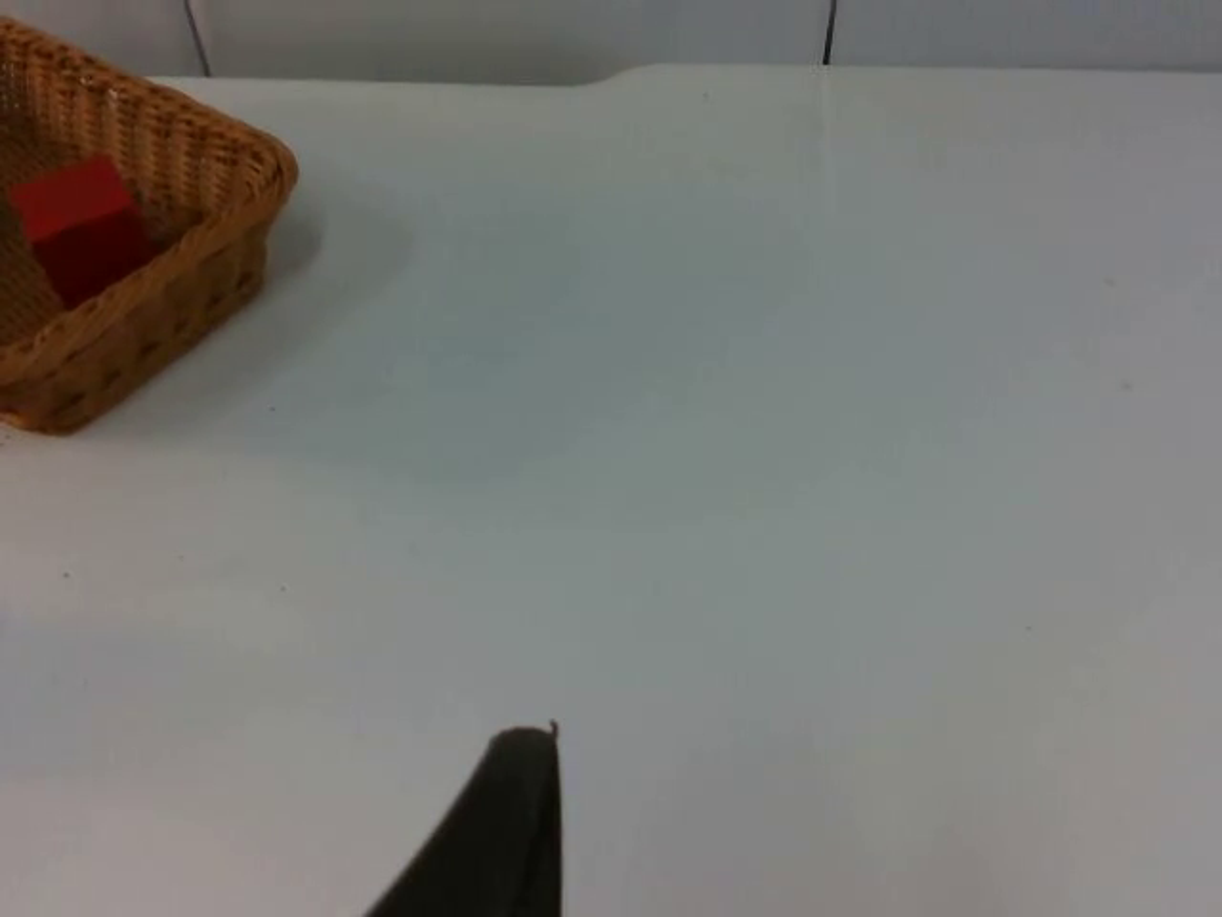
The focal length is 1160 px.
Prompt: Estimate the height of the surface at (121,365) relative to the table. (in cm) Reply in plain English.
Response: Measured up from the table, the surface at (121,365) is at 2.3 cm.

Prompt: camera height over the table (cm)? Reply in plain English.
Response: The lens's height over the table is 38.8 cm.

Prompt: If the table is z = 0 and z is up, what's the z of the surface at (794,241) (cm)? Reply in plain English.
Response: Measured up from the table, the surface at (794,241) is at 0.0 cm.

